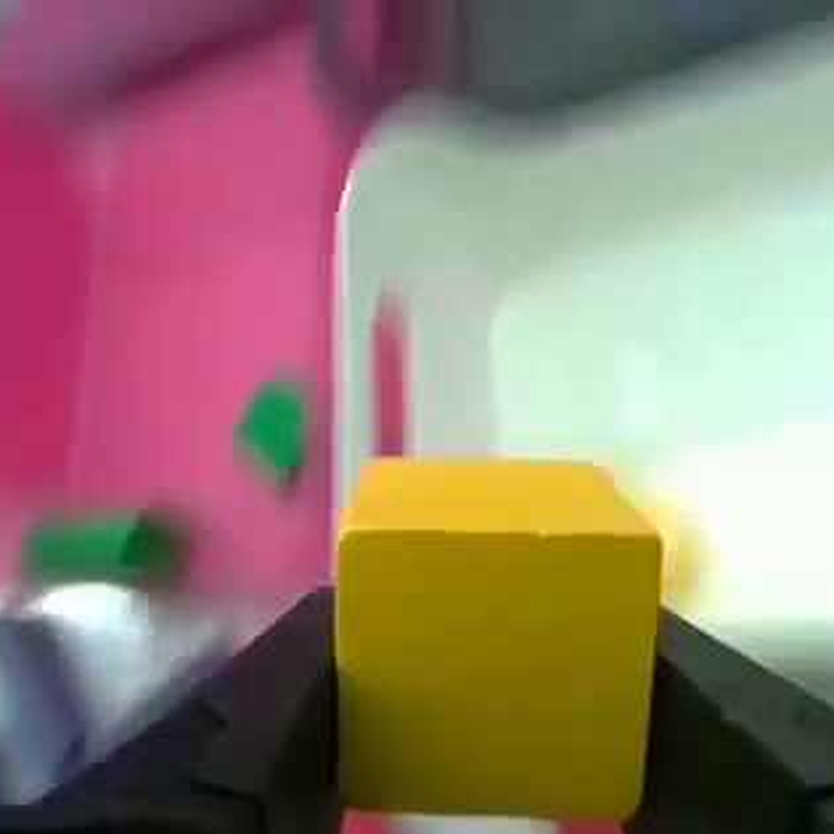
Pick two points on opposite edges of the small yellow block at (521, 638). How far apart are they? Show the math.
Physical span ≈ 3.0 cm
Edge pixels: (334, 631), (654, 644)
Span in pixels = √((654 − 334)² + (644 − 631)²) = 320 px
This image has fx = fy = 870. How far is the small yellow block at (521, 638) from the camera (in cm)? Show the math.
Distance from the camera = focal length × physical span / span in pixels = 870 × 3.0 / 320 = 8.2 cm
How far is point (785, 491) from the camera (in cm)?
23.1
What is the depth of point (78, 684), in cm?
35.6
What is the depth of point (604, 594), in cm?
7.9
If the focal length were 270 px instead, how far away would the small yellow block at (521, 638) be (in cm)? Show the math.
Distance from the camera = focal length × physical span / span in pixels = 270 × 3.0 / 320 = 2.5 cm
